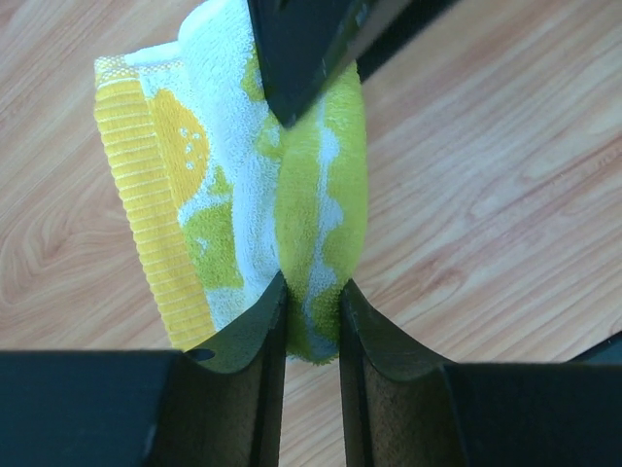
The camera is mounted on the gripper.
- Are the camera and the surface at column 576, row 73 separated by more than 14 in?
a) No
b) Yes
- a
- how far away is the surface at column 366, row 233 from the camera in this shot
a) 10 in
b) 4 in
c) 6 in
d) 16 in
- c
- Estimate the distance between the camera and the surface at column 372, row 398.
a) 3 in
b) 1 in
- a
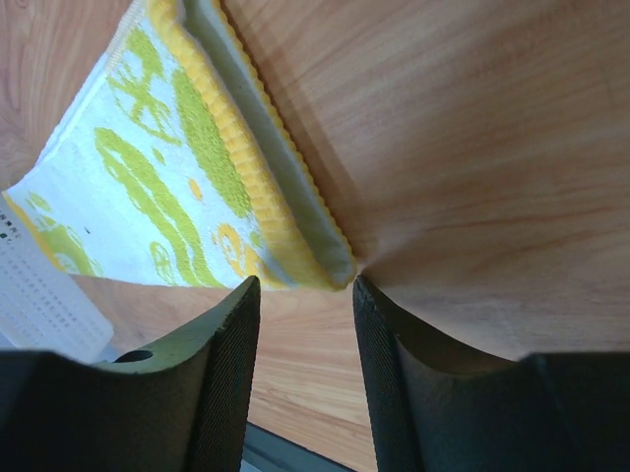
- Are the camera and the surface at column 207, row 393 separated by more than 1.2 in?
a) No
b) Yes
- b
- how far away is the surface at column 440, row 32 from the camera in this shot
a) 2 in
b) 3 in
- b
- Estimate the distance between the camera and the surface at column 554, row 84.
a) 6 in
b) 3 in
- b
